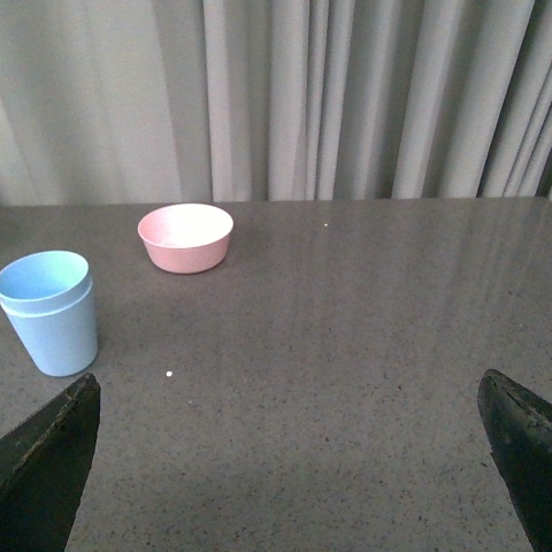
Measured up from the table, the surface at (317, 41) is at 238 mm.
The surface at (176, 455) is 0 mm above the table.
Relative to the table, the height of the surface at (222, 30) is 251 mm.
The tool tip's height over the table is 230 mm.
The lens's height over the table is 304 mm.
